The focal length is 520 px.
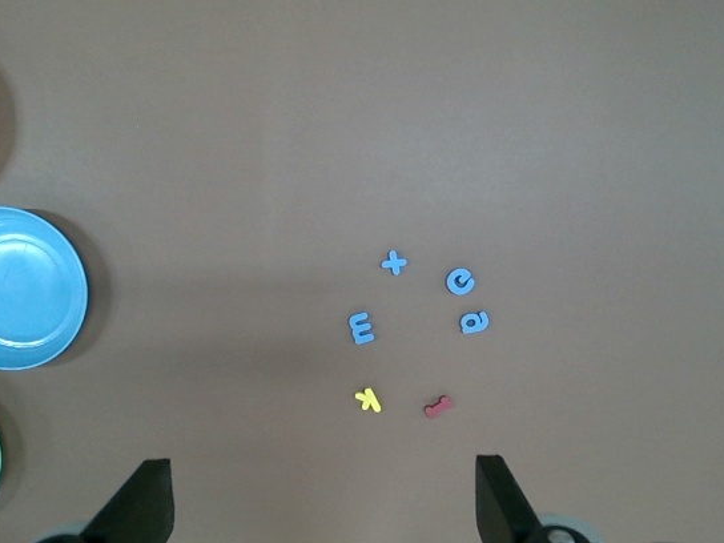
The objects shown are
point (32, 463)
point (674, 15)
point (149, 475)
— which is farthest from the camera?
point (32, 463)

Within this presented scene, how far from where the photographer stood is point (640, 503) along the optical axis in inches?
25.65

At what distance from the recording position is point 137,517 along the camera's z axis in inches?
4.84

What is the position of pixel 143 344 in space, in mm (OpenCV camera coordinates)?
(-273, 91, 637)

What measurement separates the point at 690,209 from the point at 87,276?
2.407ft

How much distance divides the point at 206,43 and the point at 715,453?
2.621 feet

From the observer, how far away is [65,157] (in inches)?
24.14

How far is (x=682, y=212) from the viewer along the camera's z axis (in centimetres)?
61.2

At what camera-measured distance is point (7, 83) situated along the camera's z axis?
23.79 inches

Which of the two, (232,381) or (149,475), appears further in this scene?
(232,381)

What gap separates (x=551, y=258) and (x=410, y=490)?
34.1 centimetres

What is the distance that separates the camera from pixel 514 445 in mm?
646

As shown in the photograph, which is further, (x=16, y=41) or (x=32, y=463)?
(x=32, y=463)

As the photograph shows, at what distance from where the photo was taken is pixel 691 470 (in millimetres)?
646

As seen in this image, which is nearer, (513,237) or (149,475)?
(149,475)

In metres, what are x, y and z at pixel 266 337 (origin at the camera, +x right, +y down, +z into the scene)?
(-0.118, 0.082, 0.635)

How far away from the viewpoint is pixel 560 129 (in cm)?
60.4

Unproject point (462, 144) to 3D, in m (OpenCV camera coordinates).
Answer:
(0.118, -0.149, 0.608)

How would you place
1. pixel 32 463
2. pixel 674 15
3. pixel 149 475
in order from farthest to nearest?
1. pixel 32 463
2. pixel 674 15
3. pixel 149 475

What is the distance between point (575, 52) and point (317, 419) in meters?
0.535

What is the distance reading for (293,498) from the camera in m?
0.657

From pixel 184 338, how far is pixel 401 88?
400mm

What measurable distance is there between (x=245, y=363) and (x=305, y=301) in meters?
0.110
